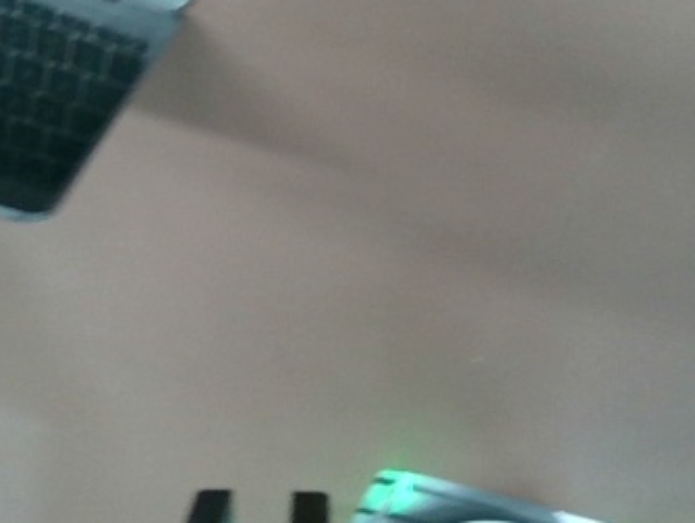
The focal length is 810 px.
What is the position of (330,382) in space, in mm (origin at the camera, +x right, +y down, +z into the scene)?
(-11, 82, 545)

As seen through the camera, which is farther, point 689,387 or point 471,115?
point 689,387

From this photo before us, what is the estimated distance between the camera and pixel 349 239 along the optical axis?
1.565 feet

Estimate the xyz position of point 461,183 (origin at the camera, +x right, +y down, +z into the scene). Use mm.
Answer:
(64, -44, 453)

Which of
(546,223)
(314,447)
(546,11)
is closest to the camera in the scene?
(546,11)

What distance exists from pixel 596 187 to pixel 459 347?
138 mm

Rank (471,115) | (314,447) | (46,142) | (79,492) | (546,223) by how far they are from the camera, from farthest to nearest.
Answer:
1. (79,492)
2. (314,447)
3. (546,223)
4. (471,115)
5. (46,142)

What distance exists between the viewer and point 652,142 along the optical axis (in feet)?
1.43

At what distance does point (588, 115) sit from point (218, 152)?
200mm

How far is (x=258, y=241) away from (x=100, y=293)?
11.1cm

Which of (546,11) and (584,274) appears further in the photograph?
(584,274)

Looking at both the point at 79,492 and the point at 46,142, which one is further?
the point at 79,492

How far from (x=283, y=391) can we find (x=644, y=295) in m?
0.24

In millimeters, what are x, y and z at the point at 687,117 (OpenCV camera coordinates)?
(179, -76, 427)

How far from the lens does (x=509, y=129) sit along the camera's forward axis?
1.420ft

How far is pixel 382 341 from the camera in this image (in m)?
0.52

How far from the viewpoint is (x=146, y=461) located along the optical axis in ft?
1.96

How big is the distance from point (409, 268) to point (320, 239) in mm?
57

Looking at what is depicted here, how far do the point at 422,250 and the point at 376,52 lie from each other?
12.5 cm

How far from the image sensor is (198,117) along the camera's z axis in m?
0.43

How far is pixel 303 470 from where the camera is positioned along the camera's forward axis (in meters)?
0.60

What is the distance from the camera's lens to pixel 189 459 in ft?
1.95

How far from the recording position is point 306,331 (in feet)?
1.70
